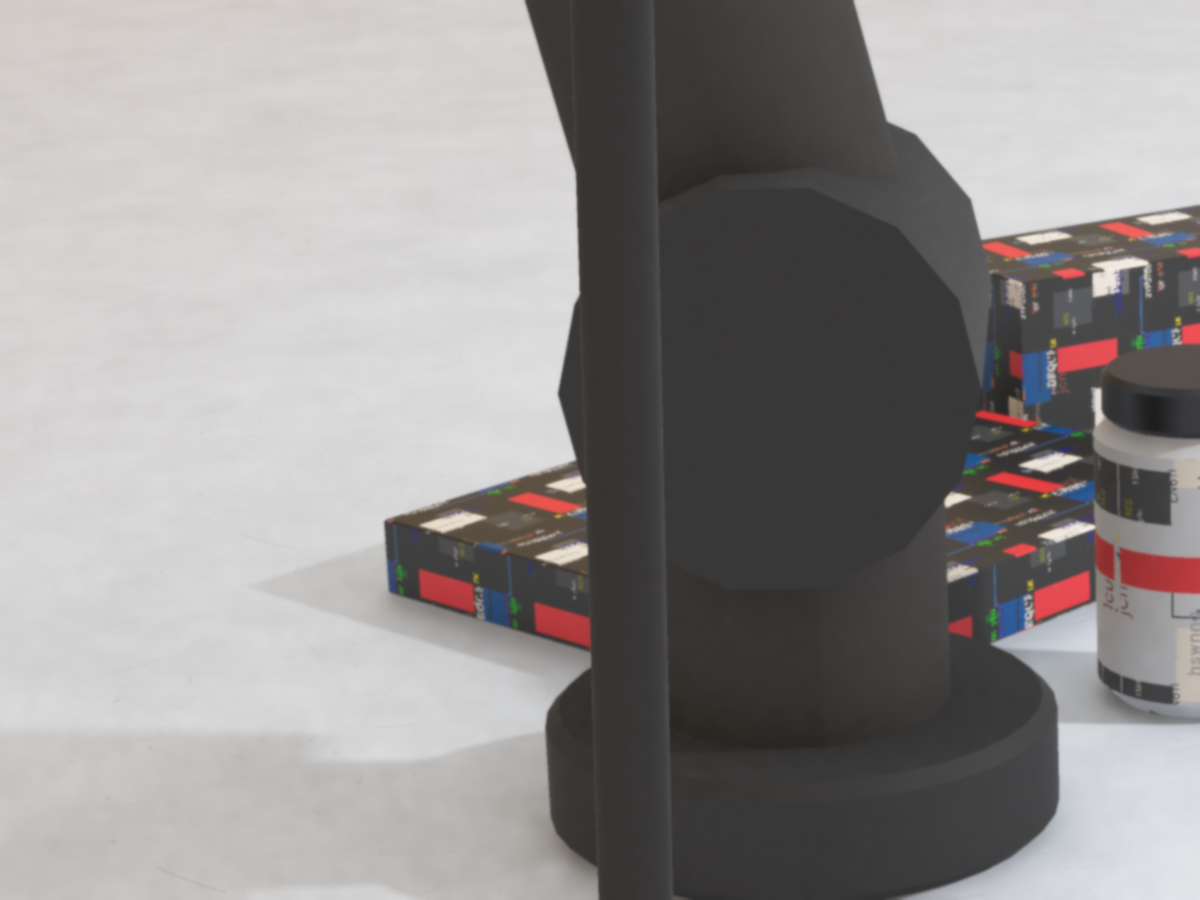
The image puts the spot at (971, 489) at a depth of 1.287 m.
Between the spot at (971, 489) and the spot at (787, 472), the distance is 0.303 m.
The depth of the spot at (787, 472) is 0.994 m.
Along the camera's viewing axis, the spot at (891, 656) is 1.034 m out.
Looking through the camera, the spot at (338, 403) is about 1.540 m away.
